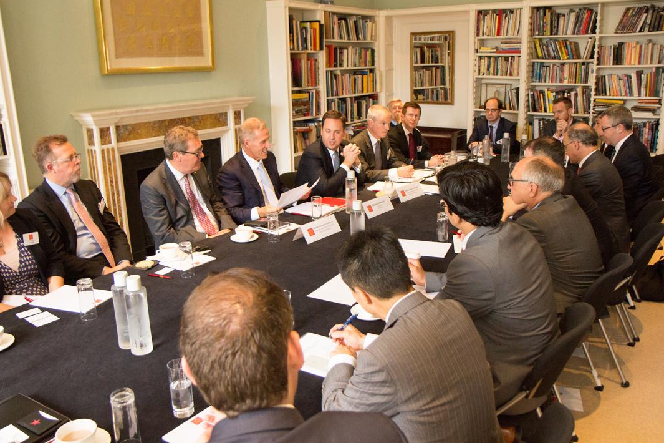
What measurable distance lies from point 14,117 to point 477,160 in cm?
413

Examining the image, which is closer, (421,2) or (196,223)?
(196,223)

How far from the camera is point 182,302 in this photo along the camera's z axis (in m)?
2.45

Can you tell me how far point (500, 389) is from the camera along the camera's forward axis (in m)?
2.07

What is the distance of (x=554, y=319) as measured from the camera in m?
2.32

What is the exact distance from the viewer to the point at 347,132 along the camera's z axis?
25.9ft

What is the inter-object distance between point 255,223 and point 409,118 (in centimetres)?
317

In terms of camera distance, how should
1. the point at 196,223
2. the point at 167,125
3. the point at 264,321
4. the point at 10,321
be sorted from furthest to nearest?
the point at 167,125 > the point at 196,223 > the point at 10,321 > the point at 264,321

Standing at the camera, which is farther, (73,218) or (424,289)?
(73,218)

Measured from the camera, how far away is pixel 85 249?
11.7 feet

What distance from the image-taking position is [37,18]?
437cm

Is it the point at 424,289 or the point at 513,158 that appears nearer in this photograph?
the point at 424,289

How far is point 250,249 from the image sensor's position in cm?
314

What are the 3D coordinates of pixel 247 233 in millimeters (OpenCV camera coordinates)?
(-474, 68, 3256)

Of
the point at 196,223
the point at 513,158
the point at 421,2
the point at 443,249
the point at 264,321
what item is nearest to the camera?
the point at 264,321

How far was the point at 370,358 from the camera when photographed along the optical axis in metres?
1.51

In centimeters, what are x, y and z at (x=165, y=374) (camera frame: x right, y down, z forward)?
(-54, 49, 188)

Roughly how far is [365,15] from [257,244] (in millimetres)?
5852

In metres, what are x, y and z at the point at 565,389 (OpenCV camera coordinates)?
(1.35, 0.98, 3.34)

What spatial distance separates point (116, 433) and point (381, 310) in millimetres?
839

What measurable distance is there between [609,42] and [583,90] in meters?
0.65

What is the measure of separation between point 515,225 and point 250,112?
4617 mm

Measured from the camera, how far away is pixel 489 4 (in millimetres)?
7382
